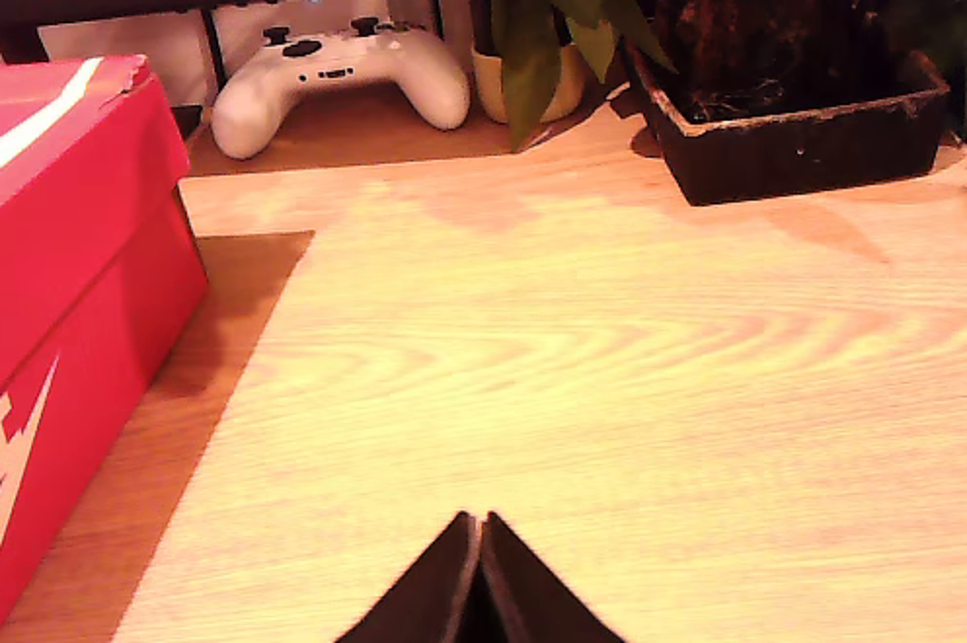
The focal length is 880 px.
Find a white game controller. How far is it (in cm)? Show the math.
Pixel: (377, 53)
Endpoints: (219, 98), (456, 65)
Size in pixels = √((456 − 219)² + (98 − 65)²) = 239 px
True size ≈ 14.6 cm
Distance from the camera = focal length × true size ÷ size in pixels = 880 × 14.6 ÷ 239 = 53.8 cm
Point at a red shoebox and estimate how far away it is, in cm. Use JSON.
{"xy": [16, 277], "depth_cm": 28.0}
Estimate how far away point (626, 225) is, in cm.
42.9
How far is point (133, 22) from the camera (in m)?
0.572
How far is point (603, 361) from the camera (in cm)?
34.8
